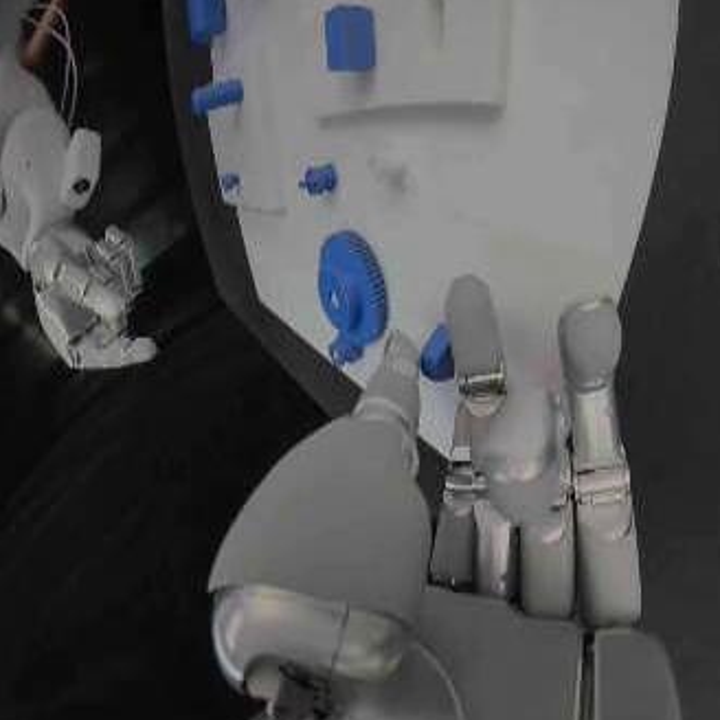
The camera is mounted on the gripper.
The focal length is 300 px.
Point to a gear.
347,290
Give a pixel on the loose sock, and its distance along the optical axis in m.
I can't tell, because I don't see any loose sock.
